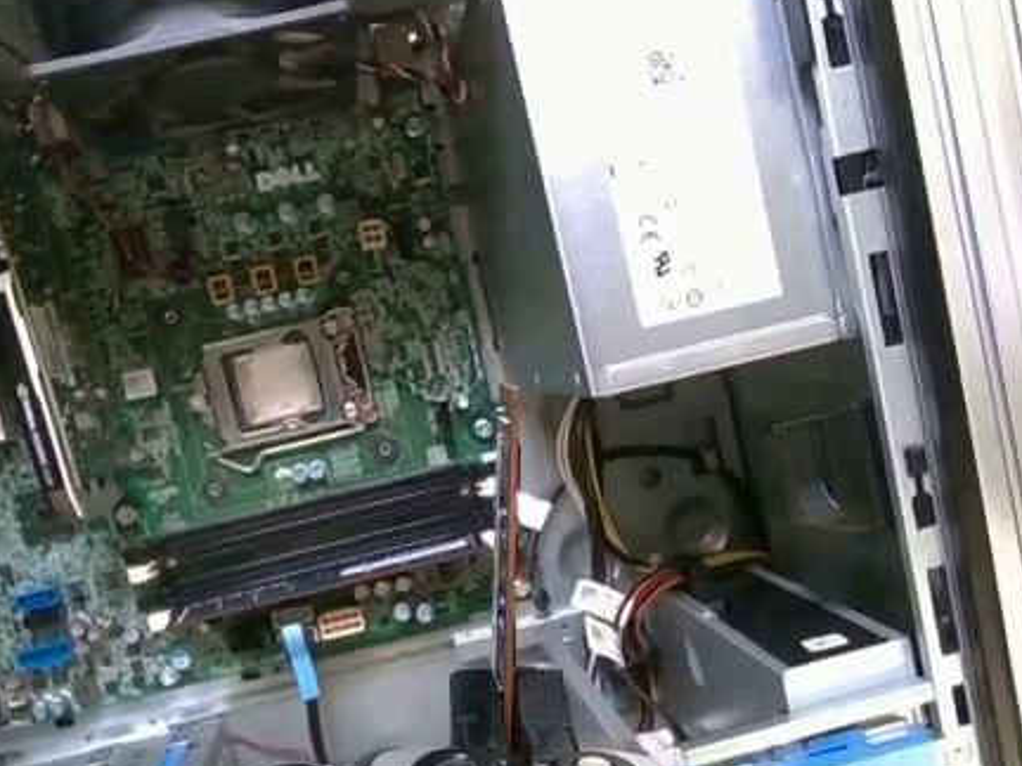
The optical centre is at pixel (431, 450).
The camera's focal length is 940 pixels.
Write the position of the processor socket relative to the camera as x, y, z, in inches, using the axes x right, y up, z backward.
-2.4, 1.0, -15.5

